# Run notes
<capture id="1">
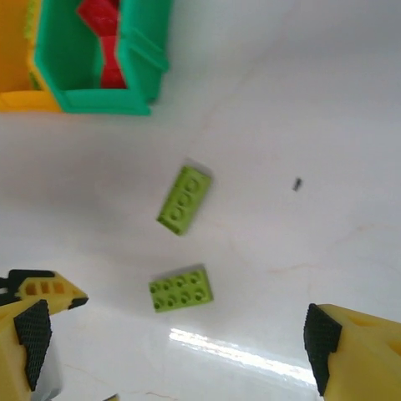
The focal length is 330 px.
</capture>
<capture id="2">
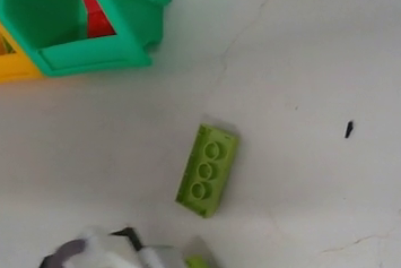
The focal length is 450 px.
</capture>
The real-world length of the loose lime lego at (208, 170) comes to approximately 0.066 meters.
